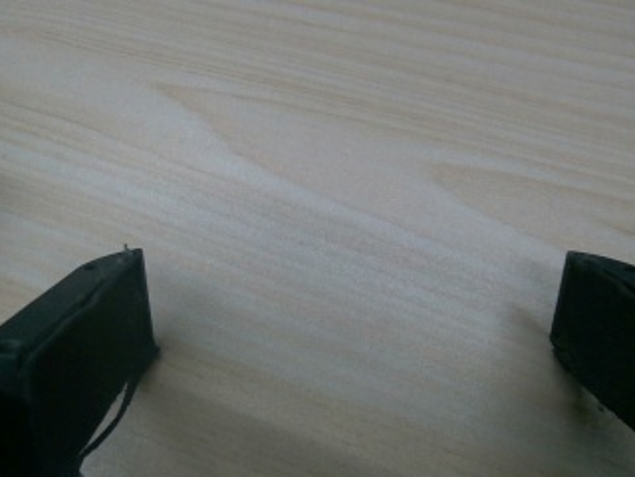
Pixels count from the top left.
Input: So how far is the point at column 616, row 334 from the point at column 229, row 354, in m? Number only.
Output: 0.074
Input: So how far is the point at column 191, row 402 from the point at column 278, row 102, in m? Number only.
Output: 0.087
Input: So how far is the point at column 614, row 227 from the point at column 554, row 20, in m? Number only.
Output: 0.081
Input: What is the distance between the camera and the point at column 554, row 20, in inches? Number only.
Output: 5.8
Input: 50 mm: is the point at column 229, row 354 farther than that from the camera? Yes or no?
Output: yes
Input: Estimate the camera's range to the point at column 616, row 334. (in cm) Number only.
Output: 7.0
